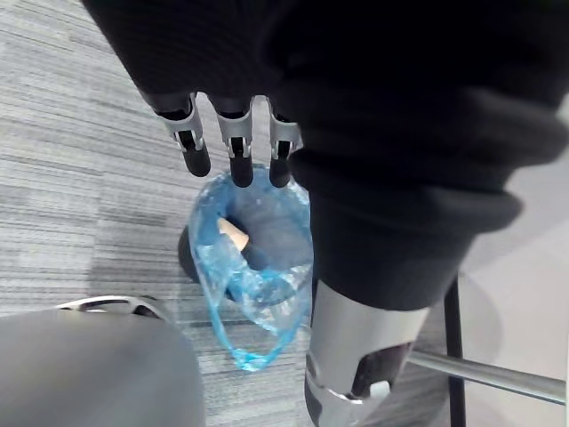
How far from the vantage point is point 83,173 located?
0.502 meters

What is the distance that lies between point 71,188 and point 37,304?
20.5cm

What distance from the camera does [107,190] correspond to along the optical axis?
1.695 feet

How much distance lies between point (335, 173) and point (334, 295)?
37 millimetres

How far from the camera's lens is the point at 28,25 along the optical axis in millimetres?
492

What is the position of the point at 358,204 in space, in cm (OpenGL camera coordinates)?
(1.5, 0.4, -6.0)

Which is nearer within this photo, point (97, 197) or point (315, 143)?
point (315, 143)

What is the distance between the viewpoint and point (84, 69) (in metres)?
0.528

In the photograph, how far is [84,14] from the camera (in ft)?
1.770

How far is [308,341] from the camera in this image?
68.7cm

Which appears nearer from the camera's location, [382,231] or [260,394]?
[382,231]

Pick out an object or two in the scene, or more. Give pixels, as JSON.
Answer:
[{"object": "blue bag", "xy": [259, 266]}, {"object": "tan scrap", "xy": [234, 234]}]

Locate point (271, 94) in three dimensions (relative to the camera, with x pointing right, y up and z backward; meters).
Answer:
(-0.005, 0.032, -0.069)

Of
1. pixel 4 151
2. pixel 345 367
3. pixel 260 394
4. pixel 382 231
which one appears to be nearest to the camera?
pixel 382 231

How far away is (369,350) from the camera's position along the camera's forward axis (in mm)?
80

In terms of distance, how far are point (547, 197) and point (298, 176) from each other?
102.1 cm

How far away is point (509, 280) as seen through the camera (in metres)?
0.836

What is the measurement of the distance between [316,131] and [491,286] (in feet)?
3.494
